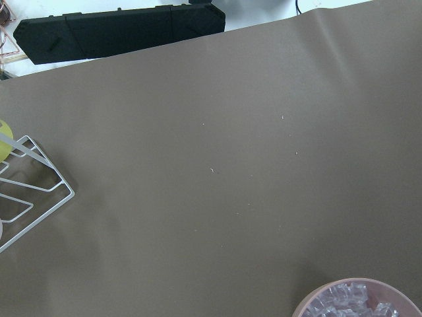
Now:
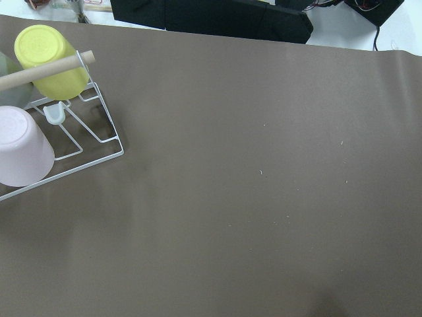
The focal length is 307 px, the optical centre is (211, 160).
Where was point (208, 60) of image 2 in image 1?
[131, 78]
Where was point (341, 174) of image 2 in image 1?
[290, 146]
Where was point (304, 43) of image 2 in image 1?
[222, 31]
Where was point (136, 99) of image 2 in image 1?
[73, 138]
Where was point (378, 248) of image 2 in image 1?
[343, 206]
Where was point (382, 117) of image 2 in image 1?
[315, 79]
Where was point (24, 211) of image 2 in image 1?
out of view
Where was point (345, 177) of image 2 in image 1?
[294, 149]
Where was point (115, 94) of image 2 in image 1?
[51, 139]
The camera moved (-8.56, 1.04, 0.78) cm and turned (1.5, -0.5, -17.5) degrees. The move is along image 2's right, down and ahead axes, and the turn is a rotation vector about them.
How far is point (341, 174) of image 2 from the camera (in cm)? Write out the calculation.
Same point in image 1: (290, 146)
Lens distortion: small
Without the rotation = (290, 146) rotated by (-1.5, 0.5, 17.5) degrees = (292, 179)
Shift in x = 292 − 341 = -49 px
Pixels from centre = 292 − 211 = 81 px
Depth = (focal length × move right − pixels from centre × move ahead) / shift = (307 × (-8.56) − 81 × 0.78) / (-49) = (-2627.92 − 63.18) / (-49) = -2691.1 / (-49) = 54.9 cm
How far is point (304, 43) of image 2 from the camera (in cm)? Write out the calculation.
Same point in image 1: (222, 31)
Lens distortion: small
Without the rotation = (222, 31) rotated by (-1.5, 0.5, 17.5) degrees = (261, 50)
Shift in x = 261 − 304 = -43 px
Pixels from centre = 261 − 211 = 50 px
Depth = (focal length × move right − pixels from centre × move ahead) / shift = (307 × (-8.56) − 50 × 0.78) / (-43) = (-2627.92 − 39) / (-43) = -2666.92 / (-43) = 62.0 cm
